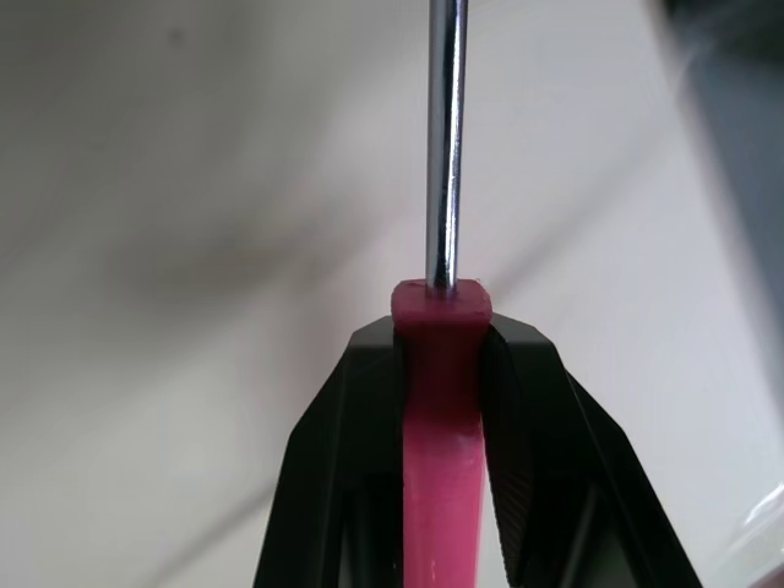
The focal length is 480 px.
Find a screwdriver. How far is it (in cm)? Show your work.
Pixel: (445, 159)
Edges: (393, 293), (485, 293)
Apparent size = 485 − 393 = 92 px
Actual size ≈ 1.7 cm
Depth = focal length × actual size / apparent size = 480 × 1.7 / 92 = 8.9 cm
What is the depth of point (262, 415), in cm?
14.1
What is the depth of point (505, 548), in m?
0.073
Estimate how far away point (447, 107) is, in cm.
7.7
